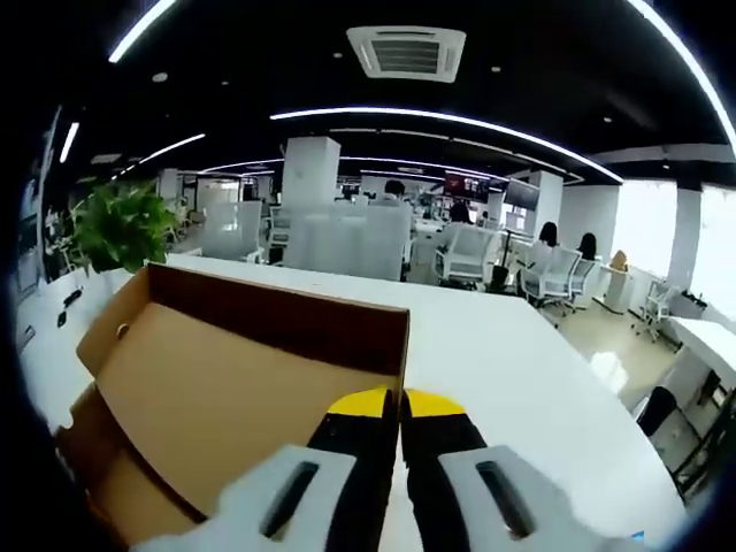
The 3D distance between the lid at pixel 219,380 and the spot at pixel 553,271 comes to 2.8 m.
Between the spot at pixel 313,113 and the spot at pixel 285,182, the distance is 1.8 m.
Between the lid at pixel 219,380 and the spot at pixel 285,182, the one that lies farther from the camera is the spot at pixel 285,182.
The spot at pixel 497,426 is at a depth of 0.3 m.
The spot at pixel 553,271 is at a depth of 2.2 m.
The depth of the spot at pixel 315,137 is 4.2 m.
From the camera's viewpoint, the closer of the spot at pixel 313,113 and the spot at pixel 507,163 is the spot at pixel 313,113.
The camera is separated from the spot at pixel 220,196 by 4.3 m.
